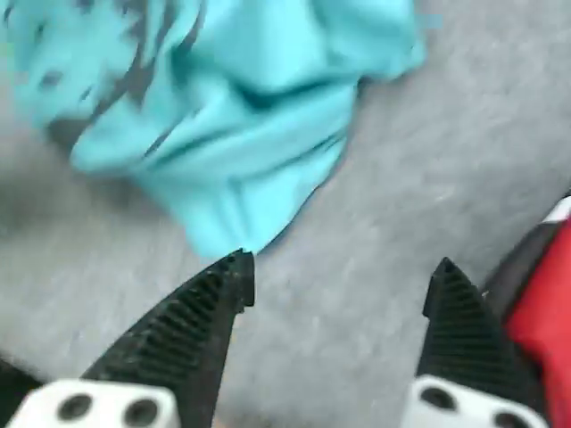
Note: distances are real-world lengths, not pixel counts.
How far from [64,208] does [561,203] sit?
31.9 cm

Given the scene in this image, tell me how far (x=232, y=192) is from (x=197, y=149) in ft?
0.114

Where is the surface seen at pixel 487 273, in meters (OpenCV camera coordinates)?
(0.141, 0.044, 0.278)

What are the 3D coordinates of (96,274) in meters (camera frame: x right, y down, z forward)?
(-0.121, 0.043, 0.270)

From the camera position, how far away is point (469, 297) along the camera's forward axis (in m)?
0.108

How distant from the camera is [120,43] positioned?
24.6 cm

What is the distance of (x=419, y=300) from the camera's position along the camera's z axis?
28.0cm

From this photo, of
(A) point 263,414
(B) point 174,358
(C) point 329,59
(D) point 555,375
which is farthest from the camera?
(A) point 263,414

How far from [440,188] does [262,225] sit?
11.8 cm

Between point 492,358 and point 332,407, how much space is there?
0.235 meters

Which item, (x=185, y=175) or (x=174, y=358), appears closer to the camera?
(x=174, y=358)

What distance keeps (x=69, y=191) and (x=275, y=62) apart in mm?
153

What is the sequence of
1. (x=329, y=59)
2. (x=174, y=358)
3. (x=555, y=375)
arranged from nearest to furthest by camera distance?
(x=174, y=358), (x=555, y=375), (x=329, y=59)

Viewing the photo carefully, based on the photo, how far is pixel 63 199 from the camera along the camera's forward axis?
0.853ft

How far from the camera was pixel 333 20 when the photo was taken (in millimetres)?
242

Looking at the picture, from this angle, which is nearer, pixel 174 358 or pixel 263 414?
pixel 174 358

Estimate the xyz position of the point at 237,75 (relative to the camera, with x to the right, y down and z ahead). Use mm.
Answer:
(-26, -82, 247)

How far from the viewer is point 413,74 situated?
0.823 feet

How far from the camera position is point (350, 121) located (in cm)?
25.5

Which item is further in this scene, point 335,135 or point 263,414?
point 263,414

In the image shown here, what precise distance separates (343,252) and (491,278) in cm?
10.0

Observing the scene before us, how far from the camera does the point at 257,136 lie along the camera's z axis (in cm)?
24.7

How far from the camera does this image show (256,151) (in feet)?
0.823
